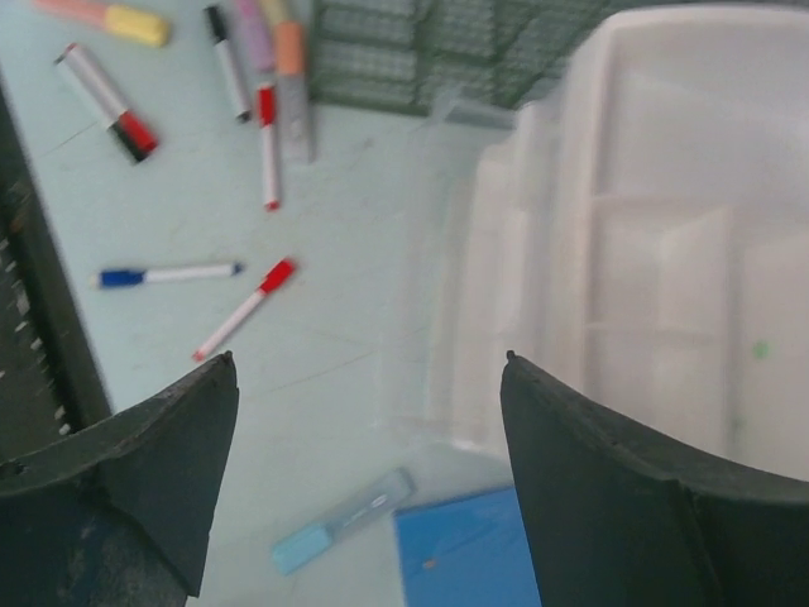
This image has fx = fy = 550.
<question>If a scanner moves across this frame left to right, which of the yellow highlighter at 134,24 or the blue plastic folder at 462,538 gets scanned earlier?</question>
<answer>The yellow highlighter</answer>
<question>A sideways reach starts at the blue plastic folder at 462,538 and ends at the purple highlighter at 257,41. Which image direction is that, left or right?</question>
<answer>Left</answer>
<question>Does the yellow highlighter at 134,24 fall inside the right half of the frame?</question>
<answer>No</answer>
